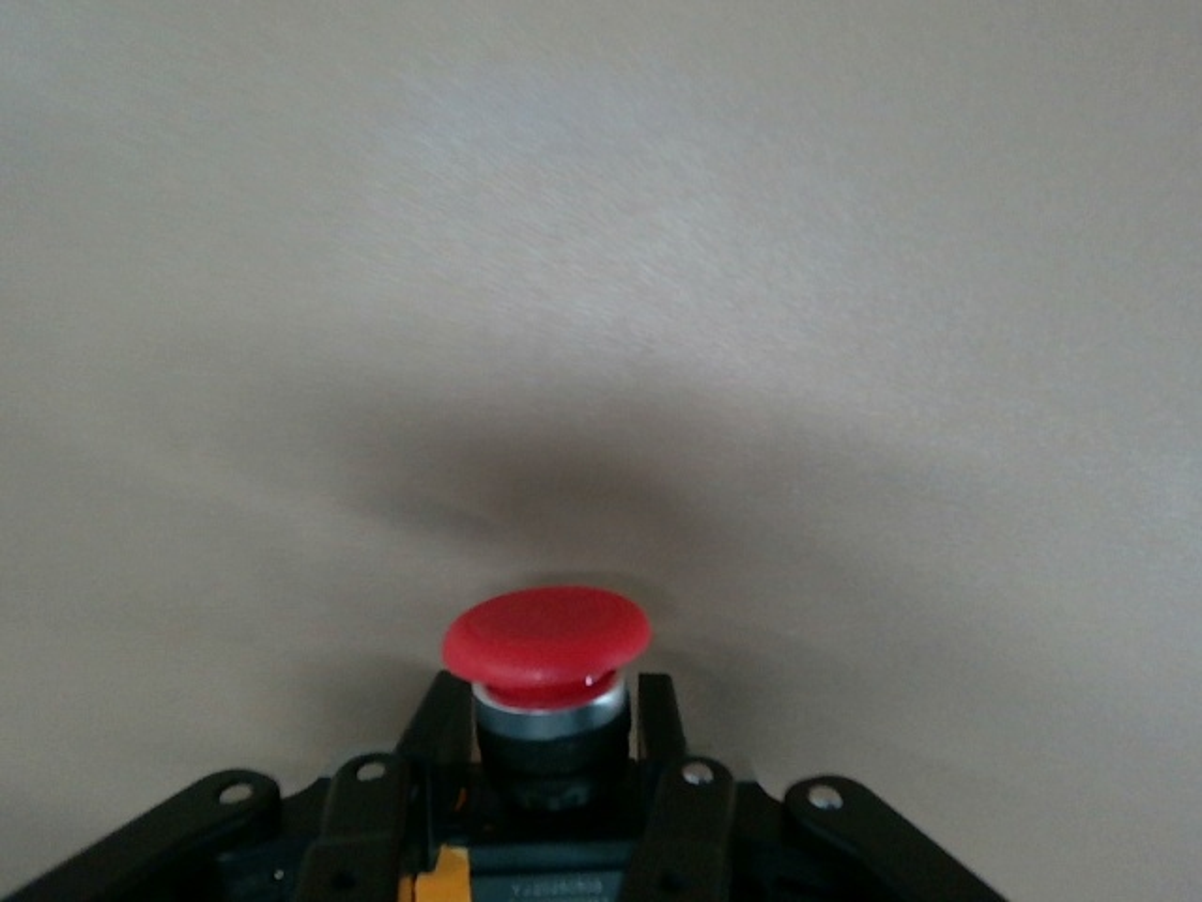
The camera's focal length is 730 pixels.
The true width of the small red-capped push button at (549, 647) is 4 centimeters.
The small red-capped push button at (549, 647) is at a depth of 13 centimeters.
